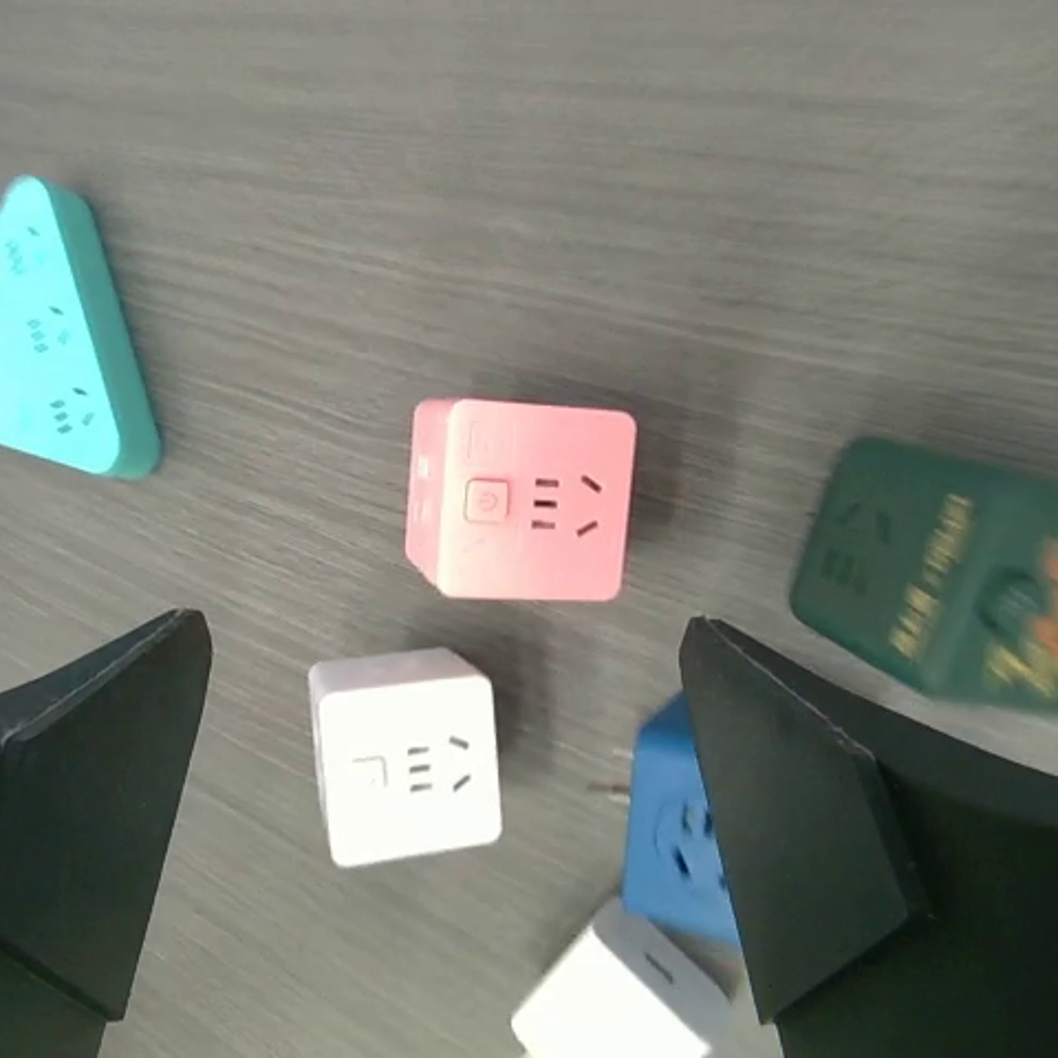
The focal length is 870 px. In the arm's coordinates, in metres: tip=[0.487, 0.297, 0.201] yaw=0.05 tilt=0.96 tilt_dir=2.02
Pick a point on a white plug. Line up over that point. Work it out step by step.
White plug: pixel (402, 721)
Spot straight below the gripper: (688, 573)
Gap right in the picture ≈ -0.080 m
Gap up in the picture ≈ -0.049 m
Picture right, in the arm's axes = (cos(yaw), sin(yaw)) = (cos(0.05), sin(0.05)) = (0.999, 0.050)
Picture up, in the arm's axes = (-sin(yaw), cos(yaw)) = (-0.050, 0.999)
Move = gap right * picture right + gap up * picture up = -0.080 * (0.999, 0.050) + (-0.049) * (-0.050, 0.999) = (-0.077, -0.053) m
New position = tip + move = (0.487, 0.297) + (-0.077, -0.053) = (0.410, 0.244) m
Length of the move = sqrt((-0.077)^2 + (-0.053)^2) = 0.093 m
Lined up already (within 0.02 m)? 0.093 >= 0.02, so no
